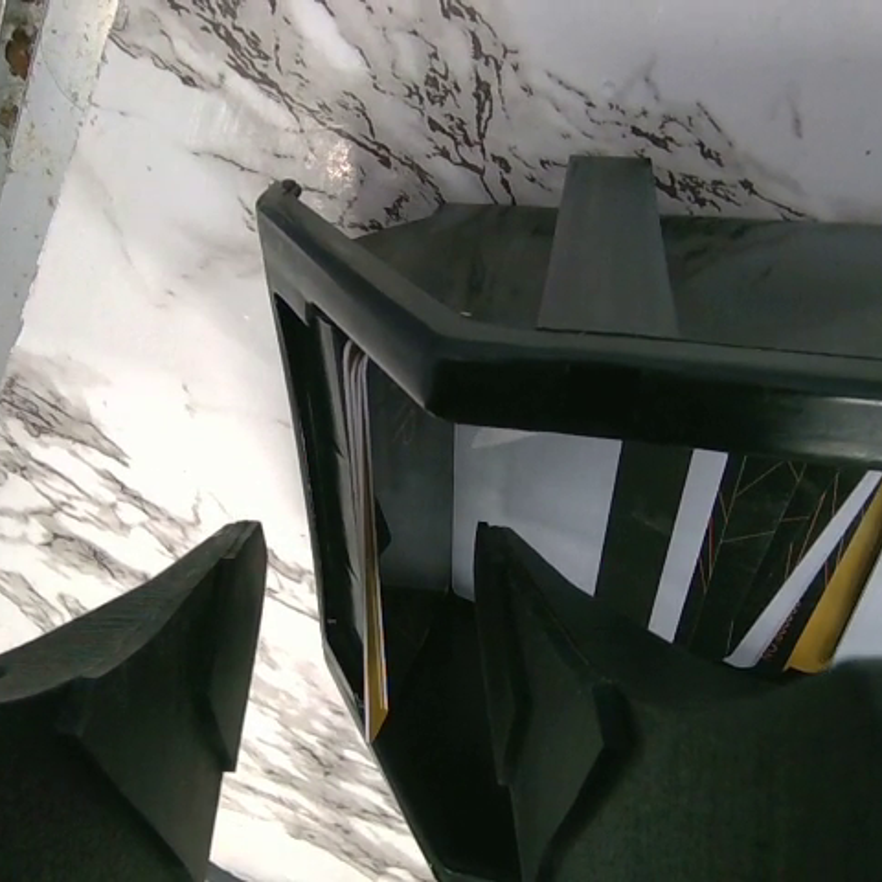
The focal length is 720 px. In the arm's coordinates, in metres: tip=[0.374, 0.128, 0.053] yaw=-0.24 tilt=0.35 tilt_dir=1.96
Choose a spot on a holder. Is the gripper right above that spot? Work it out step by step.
Holder: at (616, 377)
Going straight down, the gripper lands at: (405, 444)
Gap right in the image ≈ 0.038 m
Gap up in the image ≈ 0.066 m
Image right, in the arm's axes = (cos(yaw), sin(yaw)) = (cos(-0.24), sin(-0.24)) = (0.971, -0.238)
Image up, in the arm's axes = (-sin(yaw), cos(yaw)) = (0.238, 0.971)
Move = gap right × image right + gap up × image up = 0.038 × (0.971, -0.238) + 0.066 × (0.238, 0.971) = (0.053, 0.055) m
Goal = tip + move = (0.374, 0.128) + (0.053, 0.055) = (0.427, 0.183) m
Length of the move = √(0.053² + 0.055²) = 0.076 m
Lined up (within 0.02 m)? 0.076 ≥ 0.02, so no
